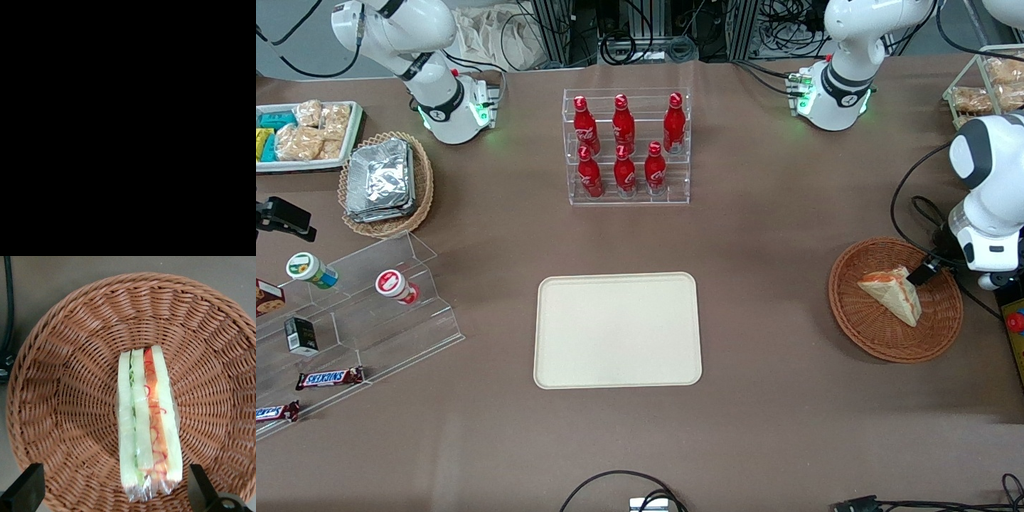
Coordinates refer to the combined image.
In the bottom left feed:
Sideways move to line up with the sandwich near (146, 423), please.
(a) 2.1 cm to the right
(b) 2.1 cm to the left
(a)
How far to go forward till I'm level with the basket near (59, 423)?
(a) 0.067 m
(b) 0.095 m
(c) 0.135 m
(c)
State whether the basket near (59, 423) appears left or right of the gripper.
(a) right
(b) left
(b)
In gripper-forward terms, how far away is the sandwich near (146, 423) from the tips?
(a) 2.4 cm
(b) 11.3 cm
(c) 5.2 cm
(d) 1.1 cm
(c)
